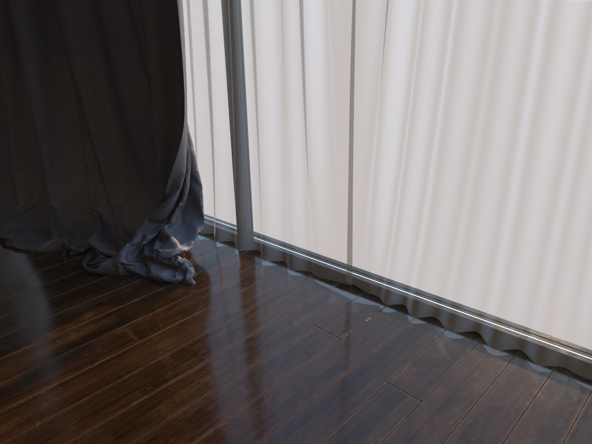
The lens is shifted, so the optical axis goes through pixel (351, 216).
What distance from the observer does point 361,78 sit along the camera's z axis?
5.87 feet

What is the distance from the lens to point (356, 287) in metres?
2.19

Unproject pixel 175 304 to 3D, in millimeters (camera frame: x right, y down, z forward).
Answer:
(-702, 350, 2023)

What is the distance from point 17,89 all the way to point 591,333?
9.40ft

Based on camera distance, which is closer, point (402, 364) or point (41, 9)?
point (402, 364)

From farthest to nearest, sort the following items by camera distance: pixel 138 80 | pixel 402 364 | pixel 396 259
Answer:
pixel 138 80 → pixel 396 259 → pixel 402 364

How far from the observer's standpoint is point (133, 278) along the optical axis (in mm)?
2199

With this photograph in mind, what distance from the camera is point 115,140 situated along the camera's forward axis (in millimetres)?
2498

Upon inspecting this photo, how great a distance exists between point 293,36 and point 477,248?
1.03 m

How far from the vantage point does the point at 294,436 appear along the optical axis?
1.44m

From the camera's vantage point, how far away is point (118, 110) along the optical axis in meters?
2.44

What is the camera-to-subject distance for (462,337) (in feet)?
6.17

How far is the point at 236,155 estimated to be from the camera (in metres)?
2.24

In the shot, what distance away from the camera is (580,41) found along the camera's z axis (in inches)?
55.0

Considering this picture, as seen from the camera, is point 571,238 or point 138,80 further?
point 138,80

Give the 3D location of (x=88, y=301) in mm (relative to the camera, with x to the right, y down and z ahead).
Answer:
(-1053, 337, 2029)

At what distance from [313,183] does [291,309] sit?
20.0 inches

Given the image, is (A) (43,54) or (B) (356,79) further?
(A) (43,54)

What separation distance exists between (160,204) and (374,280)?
3.39 ft

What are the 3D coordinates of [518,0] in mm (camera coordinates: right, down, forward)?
(468, -608, 1428)

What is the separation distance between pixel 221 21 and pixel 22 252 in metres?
1.43

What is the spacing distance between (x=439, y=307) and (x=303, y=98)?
95 cm

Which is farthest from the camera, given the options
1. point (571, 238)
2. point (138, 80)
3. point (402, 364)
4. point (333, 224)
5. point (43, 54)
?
point (43, 54)
